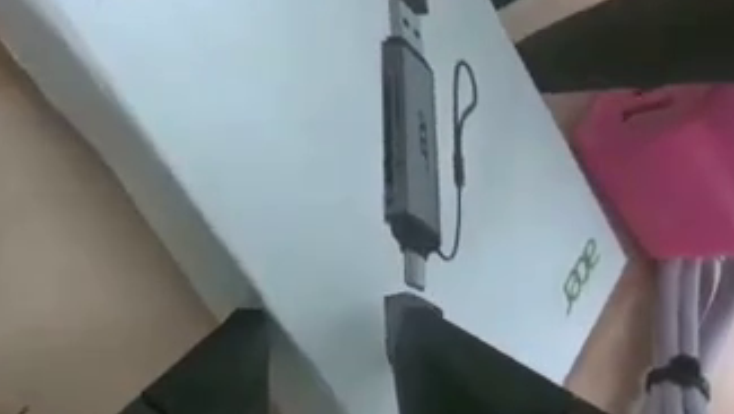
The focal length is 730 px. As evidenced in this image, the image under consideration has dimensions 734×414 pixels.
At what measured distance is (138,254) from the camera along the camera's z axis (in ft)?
0.369

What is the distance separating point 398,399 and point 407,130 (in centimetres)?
4.4

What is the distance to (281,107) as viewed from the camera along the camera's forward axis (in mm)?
108

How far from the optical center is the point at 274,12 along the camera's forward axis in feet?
0.360

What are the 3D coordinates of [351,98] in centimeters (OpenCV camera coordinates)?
(-0.3, -1.7, 11.7)

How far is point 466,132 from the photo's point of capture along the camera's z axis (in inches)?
5.25

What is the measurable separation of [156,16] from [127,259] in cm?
3.8

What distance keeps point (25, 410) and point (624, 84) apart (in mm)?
117

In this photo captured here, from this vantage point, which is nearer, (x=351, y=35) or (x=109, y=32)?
(x=109, y=32)

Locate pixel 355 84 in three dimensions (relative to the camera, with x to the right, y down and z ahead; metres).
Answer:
(-0.002, -0.020, 0.118)

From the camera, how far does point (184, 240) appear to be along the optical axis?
0.337 feet

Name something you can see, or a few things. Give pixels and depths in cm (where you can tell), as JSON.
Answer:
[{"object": "grey cord", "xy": [692, 369]}, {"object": "pink-red block", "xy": [680, 166], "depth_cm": 16.7}]

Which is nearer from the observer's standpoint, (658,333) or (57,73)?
(57,73)

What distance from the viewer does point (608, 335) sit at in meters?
0.187

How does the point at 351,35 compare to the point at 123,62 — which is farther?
the point at 351,35

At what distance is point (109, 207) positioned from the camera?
0.361 feet

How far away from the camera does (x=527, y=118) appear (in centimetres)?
14.6

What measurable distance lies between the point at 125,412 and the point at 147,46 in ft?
0.161
